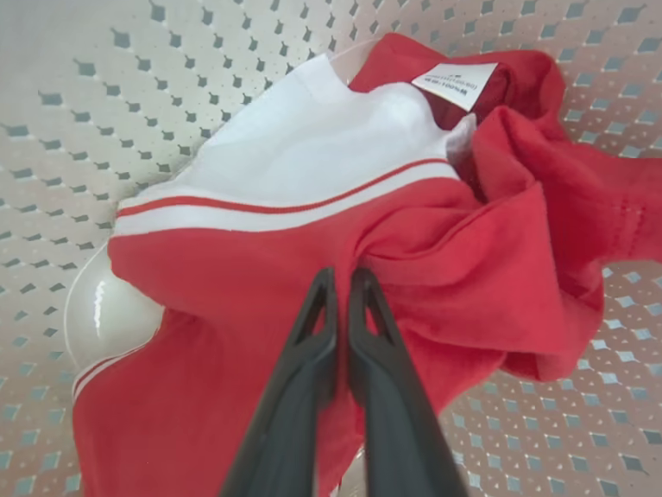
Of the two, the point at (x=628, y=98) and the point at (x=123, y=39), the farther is the point at (x=628, y=98).
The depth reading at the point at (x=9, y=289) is 6.4 inches.
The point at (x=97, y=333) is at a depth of 8.3 inches.
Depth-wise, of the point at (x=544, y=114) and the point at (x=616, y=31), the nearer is the point at (x=616, y=31).
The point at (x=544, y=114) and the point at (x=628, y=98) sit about 1.2 inches from each other.
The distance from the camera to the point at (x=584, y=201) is 6.1 inches.
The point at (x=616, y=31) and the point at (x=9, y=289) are 9.6 inches apart.
